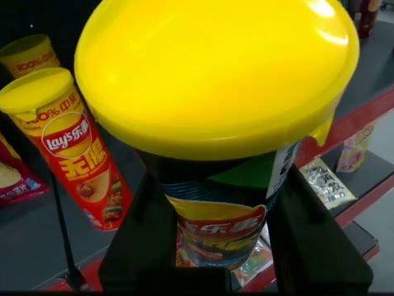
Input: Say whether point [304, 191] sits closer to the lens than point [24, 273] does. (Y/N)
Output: Y
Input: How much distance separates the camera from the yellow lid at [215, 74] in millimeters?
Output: 54 millimetres, roughly.
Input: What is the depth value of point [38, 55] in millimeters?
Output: Looks like 361 millimetres.
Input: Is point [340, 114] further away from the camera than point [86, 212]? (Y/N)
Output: Y
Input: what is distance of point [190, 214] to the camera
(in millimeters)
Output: I'd estimate 79 millimetres.
